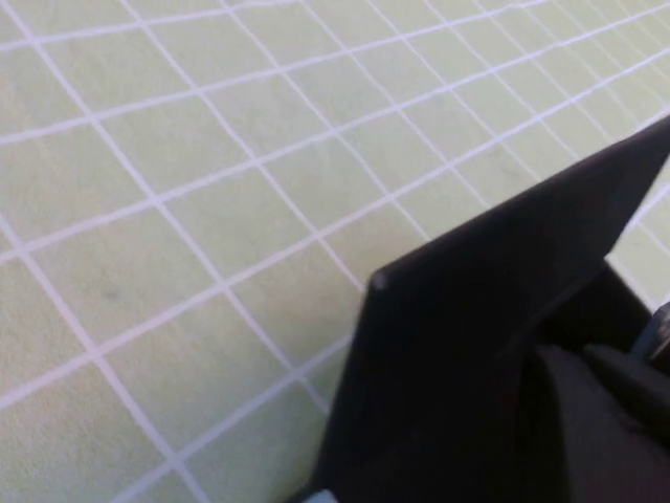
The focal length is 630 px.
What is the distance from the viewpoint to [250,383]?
0.656 feet

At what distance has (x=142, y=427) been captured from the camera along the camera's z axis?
0.589ft

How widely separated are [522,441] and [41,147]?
0.181 m

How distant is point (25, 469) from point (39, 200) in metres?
0.085

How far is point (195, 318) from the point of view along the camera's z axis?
0.204 metres

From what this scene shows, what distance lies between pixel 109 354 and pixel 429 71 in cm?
23.5

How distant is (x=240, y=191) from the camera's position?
241 mm

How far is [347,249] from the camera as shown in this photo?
0.814 feet

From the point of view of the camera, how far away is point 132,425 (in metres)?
0.179

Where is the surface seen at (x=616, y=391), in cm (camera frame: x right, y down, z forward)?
(4.4, 2.0, 9.9)

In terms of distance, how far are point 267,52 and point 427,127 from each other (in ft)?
0.281

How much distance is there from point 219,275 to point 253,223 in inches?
1.10

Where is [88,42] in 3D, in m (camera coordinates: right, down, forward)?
(-0.095, -0.085, 0.250)

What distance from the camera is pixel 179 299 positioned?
206 millimetres

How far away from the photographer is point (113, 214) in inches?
8.36

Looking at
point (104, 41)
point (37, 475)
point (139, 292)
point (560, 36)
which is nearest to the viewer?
point (37, 475)

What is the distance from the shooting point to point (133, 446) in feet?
0.576

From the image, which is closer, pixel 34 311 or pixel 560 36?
pixel 34 311

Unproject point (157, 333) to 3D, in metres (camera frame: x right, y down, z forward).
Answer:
(-0.054, 0.023, 0.196)

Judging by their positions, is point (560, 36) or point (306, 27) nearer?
point (306, 27)

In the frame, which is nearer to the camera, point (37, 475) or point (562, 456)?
point (562, 456)

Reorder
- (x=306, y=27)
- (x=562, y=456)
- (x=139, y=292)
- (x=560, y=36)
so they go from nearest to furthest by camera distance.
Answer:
1. (x=562, y=456)
2. (x=139, y=292)
3. (x=306, y=27)
4. (x=560, y=36)

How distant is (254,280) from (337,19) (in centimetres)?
17.6
